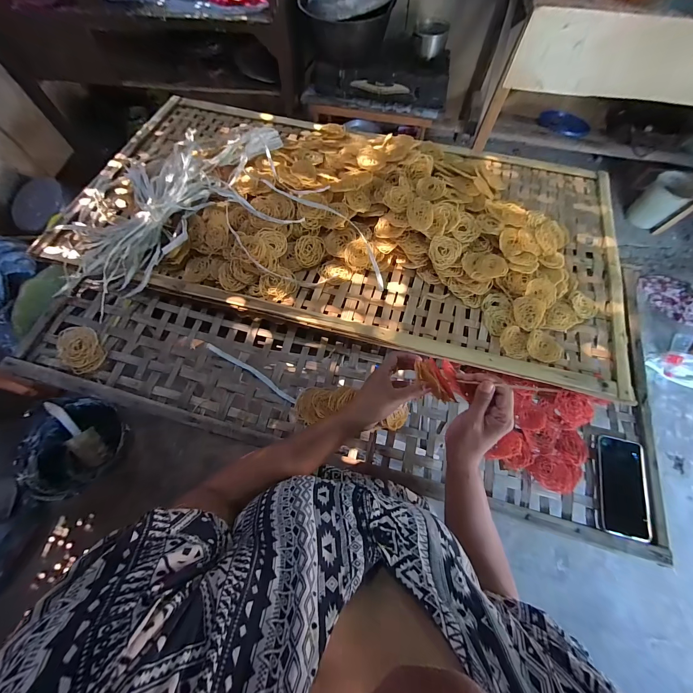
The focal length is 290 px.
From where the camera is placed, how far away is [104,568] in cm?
18.0

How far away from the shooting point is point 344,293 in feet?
2.009

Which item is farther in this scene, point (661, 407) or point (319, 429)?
point (661, 407)

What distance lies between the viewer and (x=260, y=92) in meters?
1.710

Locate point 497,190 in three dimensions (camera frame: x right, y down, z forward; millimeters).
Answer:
(369, -380, 716)

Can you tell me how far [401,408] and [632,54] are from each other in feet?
6.459

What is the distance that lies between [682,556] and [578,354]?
1439mm

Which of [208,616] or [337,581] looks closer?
[208,616]

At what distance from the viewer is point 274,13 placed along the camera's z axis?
4.757 feet

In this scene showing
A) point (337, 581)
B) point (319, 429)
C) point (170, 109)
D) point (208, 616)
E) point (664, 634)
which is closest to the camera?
point (208, 616)

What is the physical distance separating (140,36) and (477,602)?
2509mm

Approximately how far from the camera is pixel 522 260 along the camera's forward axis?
61.0 centimetres

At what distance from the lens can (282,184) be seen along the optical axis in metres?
0.633

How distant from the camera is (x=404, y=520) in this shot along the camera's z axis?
324mm

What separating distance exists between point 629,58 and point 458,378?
195.7cm

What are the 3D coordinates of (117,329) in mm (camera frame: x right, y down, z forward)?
(-460, -34, 589)

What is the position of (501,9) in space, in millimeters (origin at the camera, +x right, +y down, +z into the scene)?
(915, -1991, 1733)

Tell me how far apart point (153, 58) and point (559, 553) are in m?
3.114

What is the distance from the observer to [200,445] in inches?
58.31

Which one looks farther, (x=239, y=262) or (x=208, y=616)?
(x=239, y=262)

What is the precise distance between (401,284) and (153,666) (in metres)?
0.598

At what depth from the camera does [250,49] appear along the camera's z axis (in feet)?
5.141

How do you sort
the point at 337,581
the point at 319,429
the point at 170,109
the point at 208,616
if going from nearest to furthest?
the point at 208,616, the point at 337,581, the point at 319,429, the point at 170,109
